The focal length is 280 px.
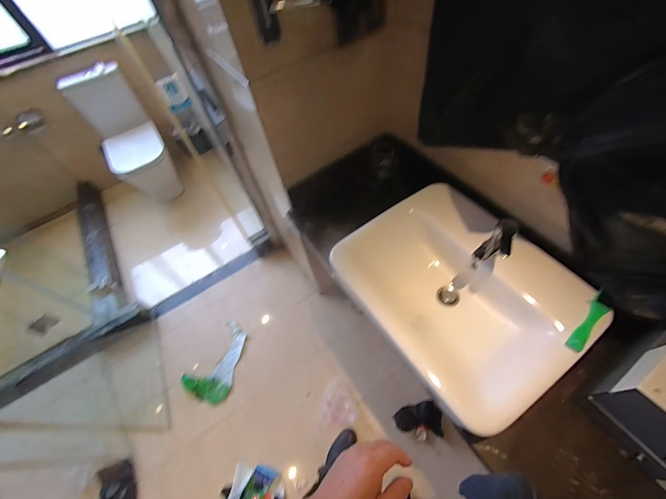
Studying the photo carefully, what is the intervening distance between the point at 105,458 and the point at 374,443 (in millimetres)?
1633

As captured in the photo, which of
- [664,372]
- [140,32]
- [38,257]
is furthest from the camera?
[140,32]

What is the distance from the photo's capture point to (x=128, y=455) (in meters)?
1.356

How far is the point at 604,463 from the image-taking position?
0.563m

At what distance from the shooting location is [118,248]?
94.24 inches

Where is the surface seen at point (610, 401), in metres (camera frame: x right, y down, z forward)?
(0.512, 0.280, 0.523)

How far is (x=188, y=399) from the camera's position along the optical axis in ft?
4.729

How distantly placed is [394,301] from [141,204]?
8.089ft

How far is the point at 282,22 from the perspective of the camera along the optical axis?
2.090 feet

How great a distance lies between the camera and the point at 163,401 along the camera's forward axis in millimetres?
1470

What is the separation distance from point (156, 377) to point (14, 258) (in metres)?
1.062

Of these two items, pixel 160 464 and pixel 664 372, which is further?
pixel 160 464

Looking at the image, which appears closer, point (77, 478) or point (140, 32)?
point (77, 478)

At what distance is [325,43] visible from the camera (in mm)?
736

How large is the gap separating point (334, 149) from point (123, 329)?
170.1 centimetres

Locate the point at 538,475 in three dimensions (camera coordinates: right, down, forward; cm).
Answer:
(41.9, 46.2, 58.0)

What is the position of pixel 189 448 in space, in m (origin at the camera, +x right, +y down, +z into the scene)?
(-0.674, 0.934, 1.332)

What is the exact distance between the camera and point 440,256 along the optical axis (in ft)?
2.684

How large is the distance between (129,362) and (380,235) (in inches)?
66.49

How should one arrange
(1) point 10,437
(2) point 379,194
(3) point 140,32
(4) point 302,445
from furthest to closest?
(3) point 140,32 > (1) point 10,437 > (4) point 302,445 > (2) point 379,194

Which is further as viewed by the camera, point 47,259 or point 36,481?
point 47,259

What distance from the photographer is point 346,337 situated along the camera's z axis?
146.1cm

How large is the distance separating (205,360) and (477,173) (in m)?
1.556
